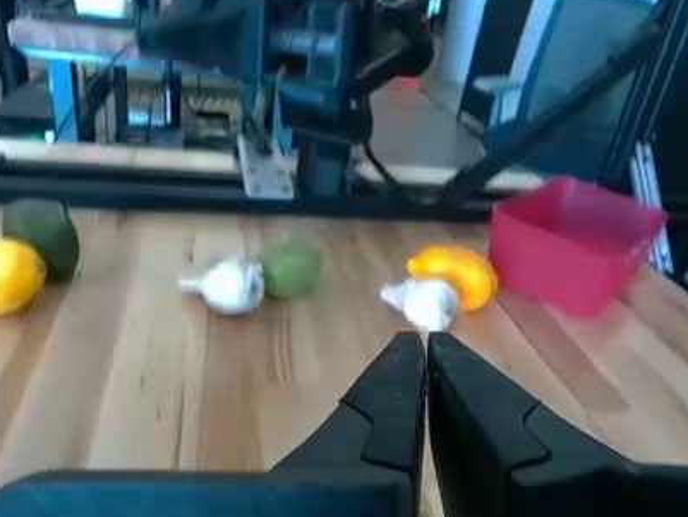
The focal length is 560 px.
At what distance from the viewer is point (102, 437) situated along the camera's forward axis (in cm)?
31.4

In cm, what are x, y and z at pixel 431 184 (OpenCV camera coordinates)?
(10.7, -8.9, 67.2)

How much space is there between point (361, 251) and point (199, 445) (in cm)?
27.5

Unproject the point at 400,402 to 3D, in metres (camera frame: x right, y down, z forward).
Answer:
(0.008, 0.019, 0.073)

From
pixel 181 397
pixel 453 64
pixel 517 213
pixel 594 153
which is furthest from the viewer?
pixel 453 64

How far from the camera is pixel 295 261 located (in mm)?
446

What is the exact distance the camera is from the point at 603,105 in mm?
648

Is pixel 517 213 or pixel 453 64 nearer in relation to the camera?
pixel 517 213

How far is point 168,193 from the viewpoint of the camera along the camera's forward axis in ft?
1.874

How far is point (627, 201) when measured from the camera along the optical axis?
581 millimetres

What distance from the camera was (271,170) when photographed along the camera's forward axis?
2.102ft

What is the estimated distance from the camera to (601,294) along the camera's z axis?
1.533 ft

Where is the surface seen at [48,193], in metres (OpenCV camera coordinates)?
(-0.282, -0.062, 0.548)

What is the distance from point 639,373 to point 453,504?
40.9cm

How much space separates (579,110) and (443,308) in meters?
0.327

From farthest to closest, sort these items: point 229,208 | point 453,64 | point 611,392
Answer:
point 453,64 → point 229,208 → point 611,392

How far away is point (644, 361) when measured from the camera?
43.7 centimetres

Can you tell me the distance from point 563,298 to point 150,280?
0.352 m

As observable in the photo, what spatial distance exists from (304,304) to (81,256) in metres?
0.192

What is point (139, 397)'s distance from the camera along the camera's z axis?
343 mm

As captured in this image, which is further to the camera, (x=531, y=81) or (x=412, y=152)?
(x=412, y=152)

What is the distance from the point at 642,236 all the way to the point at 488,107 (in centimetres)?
220.6

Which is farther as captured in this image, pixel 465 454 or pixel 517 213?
pixel 517 213
